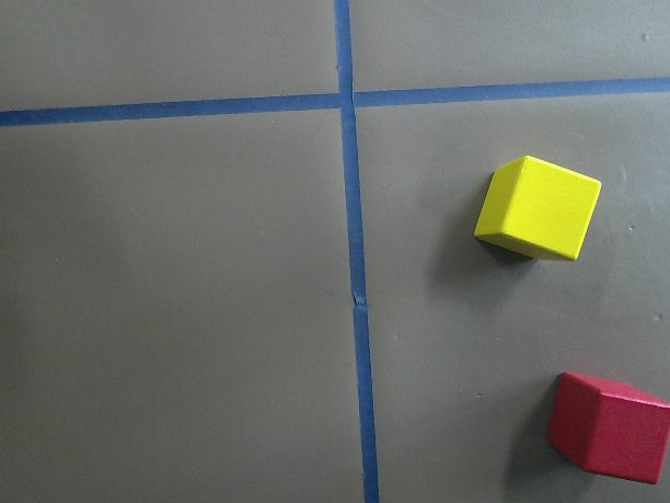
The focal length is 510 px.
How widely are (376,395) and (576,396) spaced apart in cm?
12.8

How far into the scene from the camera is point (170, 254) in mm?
334

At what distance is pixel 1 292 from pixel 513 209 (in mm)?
325

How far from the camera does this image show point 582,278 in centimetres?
34.8

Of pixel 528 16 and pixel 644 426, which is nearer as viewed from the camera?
pixel 644 426

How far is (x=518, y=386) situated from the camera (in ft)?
1.14

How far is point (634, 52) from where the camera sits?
13.68 inches

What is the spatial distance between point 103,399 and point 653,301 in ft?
1.24

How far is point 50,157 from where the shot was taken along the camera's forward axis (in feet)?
1.08

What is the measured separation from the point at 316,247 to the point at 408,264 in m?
0.06

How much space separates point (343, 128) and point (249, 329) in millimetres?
147

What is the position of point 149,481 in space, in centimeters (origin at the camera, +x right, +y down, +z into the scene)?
(-12.3, 15.3, 33.5)

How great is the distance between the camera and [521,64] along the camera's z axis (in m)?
0.34

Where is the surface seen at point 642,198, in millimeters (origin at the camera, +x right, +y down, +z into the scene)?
(210, -36, 349)

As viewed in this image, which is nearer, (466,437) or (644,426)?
(644,426)

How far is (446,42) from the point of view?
0.34 metres

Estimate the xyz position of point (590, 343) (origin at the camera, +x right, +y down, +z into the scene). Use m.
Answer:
(0.175, 0.063, 0.349)

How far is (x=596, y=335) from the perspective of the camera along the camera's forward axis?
349mm

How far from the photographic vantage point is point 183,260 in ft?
1.10

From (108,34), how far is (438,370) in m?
0.31
